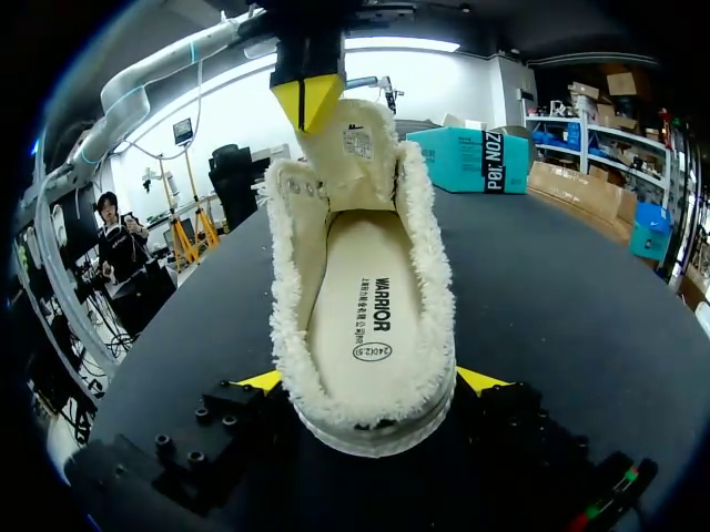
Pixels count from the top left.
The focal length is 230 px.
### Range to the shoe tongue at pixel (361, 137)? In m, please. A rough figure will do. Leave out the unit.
0.12

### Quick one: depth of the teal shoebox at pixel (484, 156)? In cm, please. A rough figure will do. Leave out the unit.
40

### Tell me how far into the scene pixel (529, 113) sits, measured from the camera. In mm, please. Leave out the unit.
2401

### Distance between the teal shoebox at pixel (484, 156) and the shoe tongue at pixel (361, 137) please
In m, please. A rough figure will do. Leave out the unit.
0.42

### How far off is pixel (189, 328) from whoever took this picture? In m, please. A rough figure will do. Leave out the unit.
0.16

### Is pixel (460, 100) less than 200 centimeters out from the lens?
No.

